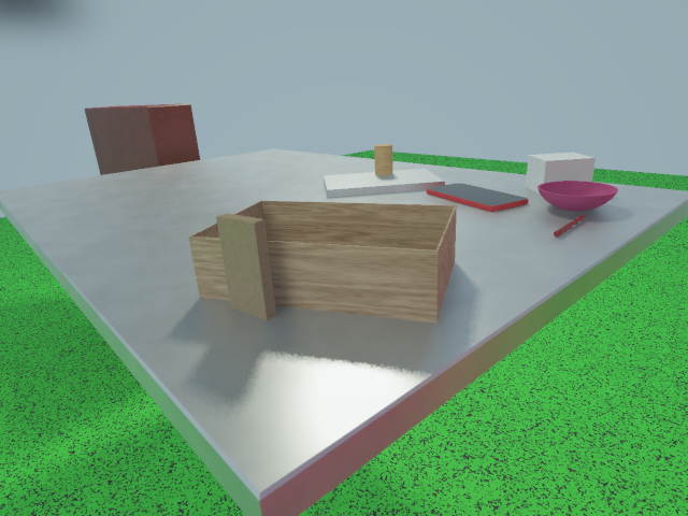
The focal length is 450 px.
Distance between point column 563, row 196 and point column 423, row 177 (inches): 11
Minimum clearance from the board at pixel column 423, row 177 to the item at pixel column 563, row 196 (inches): 7
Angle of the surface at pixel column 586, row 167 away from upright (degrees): 0
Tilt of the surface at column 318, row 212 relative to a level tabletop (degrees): 90
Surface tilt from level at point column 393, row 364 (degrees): 0
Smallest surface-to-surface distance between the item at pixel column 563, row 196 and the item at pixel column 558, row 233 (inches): 1
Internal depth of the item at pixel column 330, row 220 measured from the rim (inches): 2
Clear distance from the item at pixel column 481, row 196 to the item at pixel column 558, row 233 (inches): 4
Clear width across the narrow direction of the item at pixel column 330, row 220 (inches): 5
